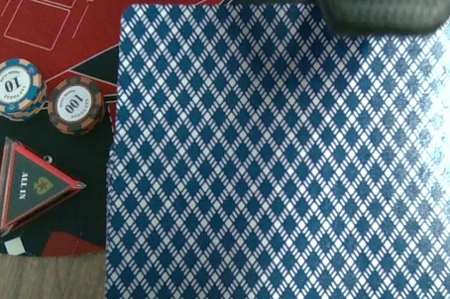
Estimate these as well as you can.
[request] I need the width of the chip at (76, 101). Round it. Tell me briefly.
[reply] The width across the chip at (76, 101) works out to 4 cm.
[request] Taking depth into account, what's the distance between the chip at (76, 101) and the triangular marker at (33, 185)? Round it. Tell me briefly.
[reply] Going straight from the chip at (76, 101) to the triangular marker at (33, 185) covers 7 cm.
